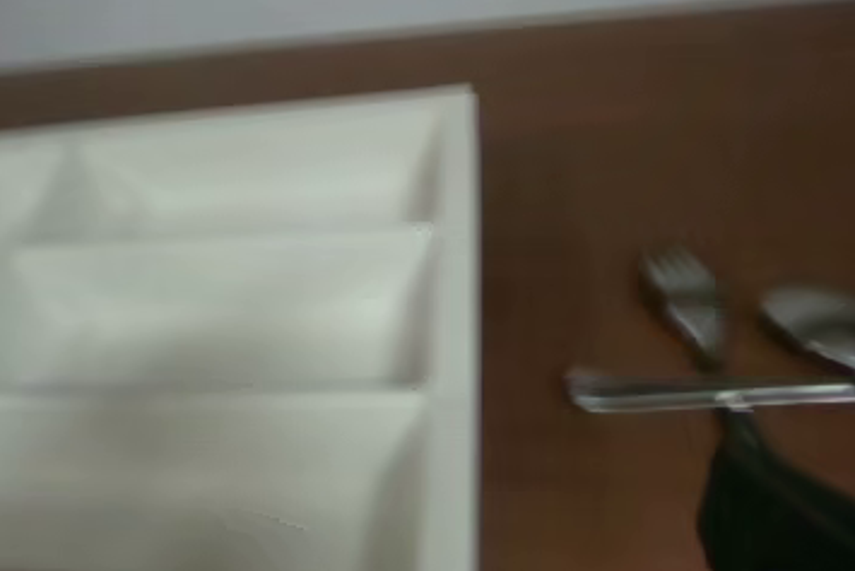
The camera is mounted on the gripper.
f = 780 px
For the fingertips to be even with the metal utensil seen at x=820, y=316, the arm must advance 224 millimeters.
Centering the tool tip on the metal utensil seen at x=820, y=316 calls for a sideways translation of 222 millimeters right.
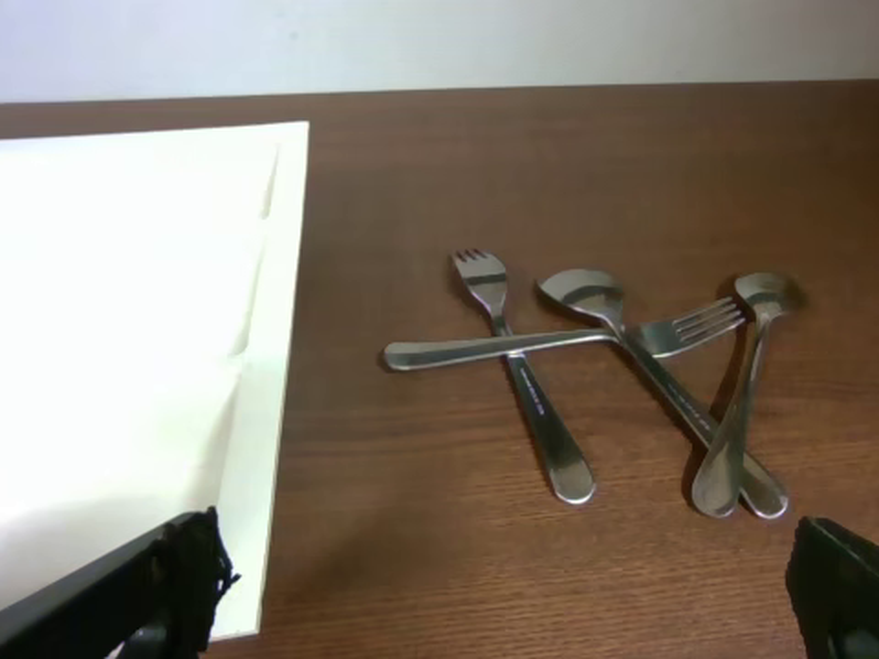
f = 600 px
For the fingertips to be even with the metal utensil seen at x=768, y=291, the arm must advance 258 millimeters.
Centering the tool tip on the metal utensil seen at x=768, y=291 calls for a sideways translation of 157 millimeters right.
